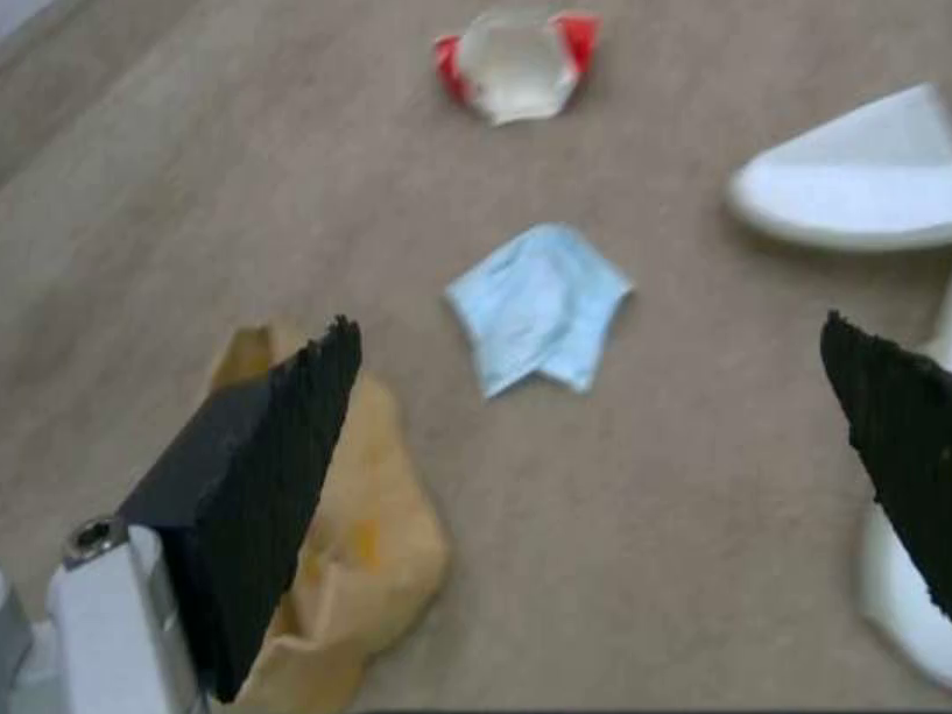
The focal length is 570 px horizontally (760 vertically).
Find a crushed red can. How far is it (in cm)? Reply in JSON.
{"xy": [514, 66], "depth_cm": 52.2}
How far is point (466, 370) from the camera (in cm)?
40.4
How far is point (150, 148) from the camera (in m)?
0.540
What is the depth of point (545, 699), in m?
0.306
